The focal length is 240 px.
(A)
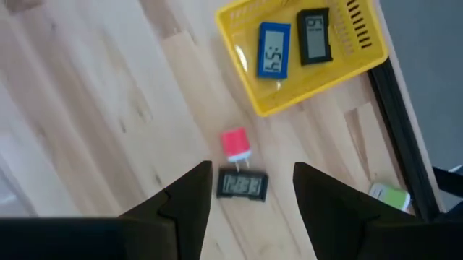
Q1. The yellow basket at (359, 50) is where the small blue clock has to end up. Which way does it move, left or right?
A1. right

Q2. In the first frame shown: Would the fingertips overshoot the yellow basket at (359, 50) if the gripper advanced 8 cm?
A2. no

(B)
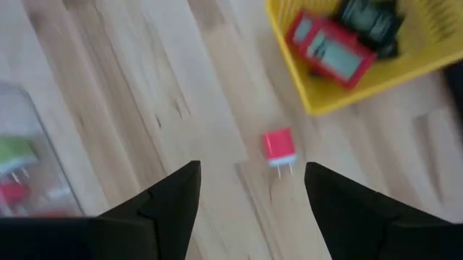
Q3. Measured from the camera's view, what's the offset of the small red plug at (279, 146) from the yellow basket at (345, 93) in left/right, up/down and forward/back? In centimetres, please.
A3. left by 5.8 cm, down by 5.1 cm, forward by 2.5 cm

